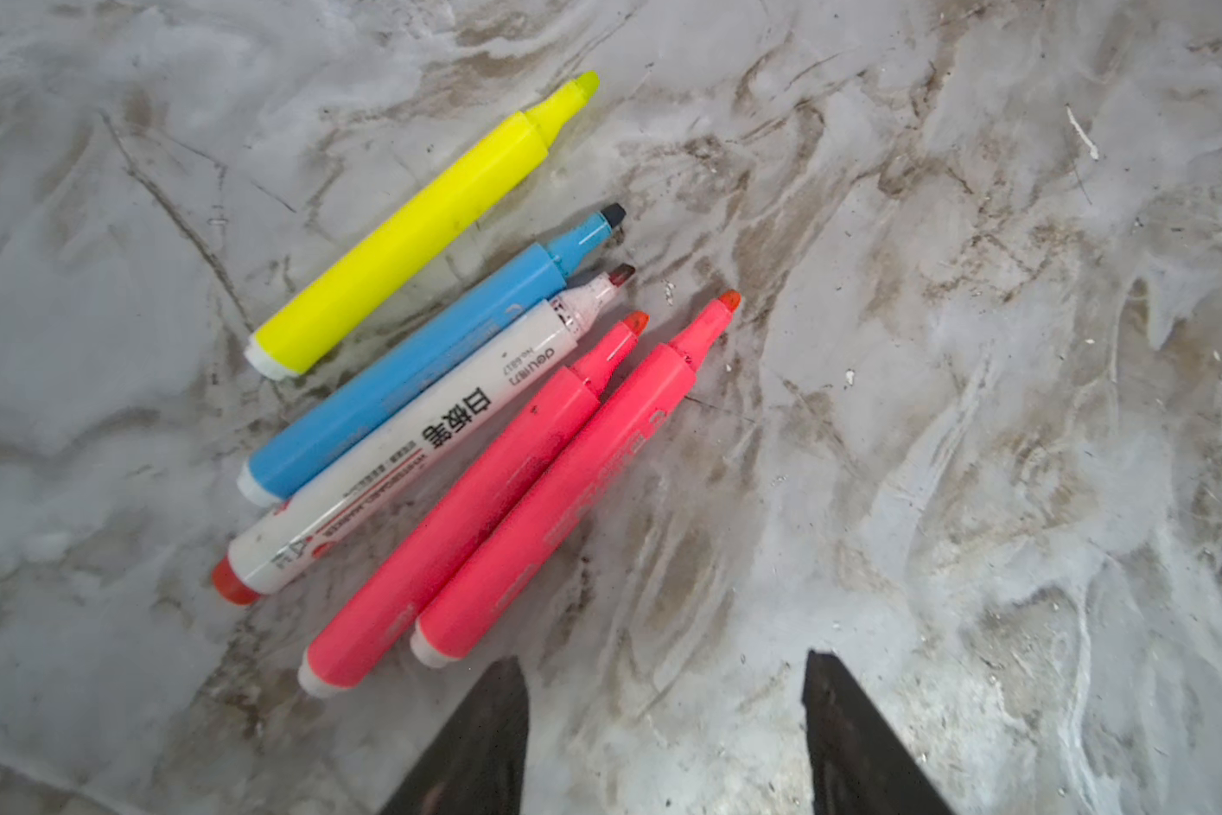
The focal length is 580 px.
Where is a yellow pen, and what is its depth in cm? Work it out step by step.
Position in the image: (382, 262)
Endpoints: (258, 370), (595, 75)
Span in pixels = √((595 - 258)² + (370 - 75)²) = 448 px
Real span ≈ 12.1 cm
Distance from the camera = focal length × real span / span in pixels = 580 × 12.1 / 448 = 15.7 cm
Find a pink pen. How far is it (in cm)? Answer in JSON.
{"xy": [342, 654], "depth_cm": 14.3}
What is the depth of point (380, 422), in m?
0.15
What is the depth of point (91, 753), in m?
0.15
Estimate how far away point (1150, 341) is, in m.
0.18
